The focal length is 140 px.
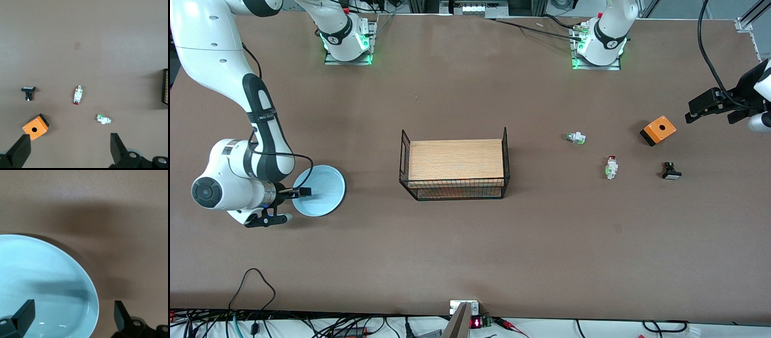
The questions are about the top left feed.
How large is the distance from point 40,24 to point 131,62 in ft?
1.398

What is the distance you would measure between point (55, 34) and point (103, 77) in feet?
0.906

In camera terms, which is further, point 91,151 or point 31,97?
point 91,151

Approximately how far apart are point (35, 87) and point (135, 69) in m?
0.454

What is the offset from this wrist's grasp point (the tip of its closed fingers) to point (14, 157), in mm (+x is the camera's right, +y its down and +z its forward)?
(-44, -2, -51)

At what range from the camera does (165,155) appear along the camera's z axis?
681 mm

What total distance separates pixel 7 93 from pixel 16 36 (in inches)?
9.96

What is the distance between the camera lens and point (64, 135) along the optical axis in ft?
2.088

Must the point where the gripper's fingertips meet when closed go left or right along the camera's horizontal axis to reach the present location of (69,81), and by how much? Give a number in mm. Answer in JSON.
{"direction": "left", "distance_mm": 49}

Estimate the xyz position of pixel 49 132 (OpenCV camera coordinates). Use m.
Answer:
(-0.164, 0.228, 0.630)

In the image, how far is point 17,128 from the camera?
2.025 feet

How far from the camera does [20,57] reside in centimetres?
57.5

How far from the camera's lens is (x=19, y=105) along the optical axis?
0.603 meters

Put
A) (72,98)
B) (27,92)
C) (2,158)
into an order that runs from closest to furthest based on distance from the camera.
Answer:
(2,158), (27,92), (72,98)

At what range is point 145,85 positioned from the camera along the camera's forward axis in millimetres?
626

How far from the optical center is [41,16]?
21.94 inches

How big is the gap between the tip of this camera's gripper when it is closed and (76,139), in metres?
0.521

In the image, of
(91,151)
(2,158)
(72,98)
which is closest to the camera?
(2,158)

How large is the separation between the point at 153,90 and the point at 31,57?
1.857 feet

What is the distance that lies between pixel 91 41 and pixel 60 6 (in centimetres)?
18.9

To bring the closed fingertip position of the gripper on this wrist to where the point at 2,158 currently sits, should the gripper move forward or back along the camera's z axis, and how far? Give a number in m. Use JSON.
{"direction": "back", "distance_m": 0.062}

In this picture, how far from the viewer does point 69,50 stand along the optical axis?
58.4cm

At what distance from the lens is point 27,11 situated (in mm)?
551

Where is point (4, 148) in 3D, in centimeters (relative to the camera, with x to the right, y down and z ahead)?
(-38.0, 30.7, 62.7)

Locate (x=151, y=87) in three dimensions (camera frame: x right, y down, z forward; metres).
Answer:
(0.307, 0.014, 0.628)

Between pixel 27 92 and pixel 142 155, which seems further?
pixel 142 155

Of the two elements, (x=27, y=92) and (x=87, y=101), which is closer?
(x=27, y=92)
